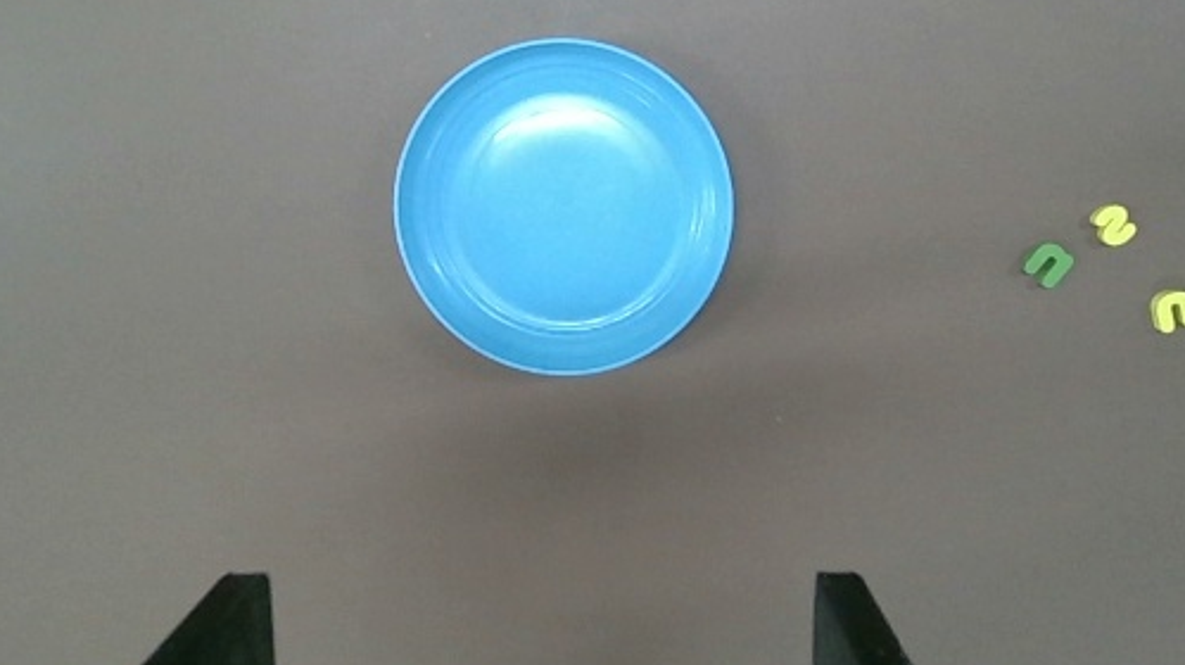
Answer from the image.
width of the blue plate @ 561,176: 20 cm
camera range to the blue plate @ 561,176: 55 cm
